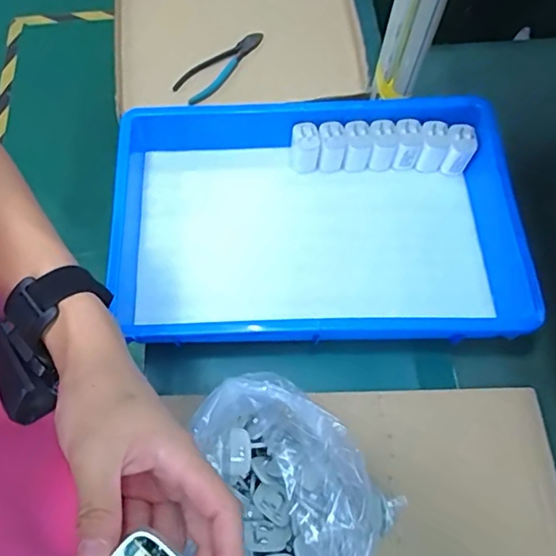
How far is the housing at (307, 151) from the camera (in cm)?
69.7
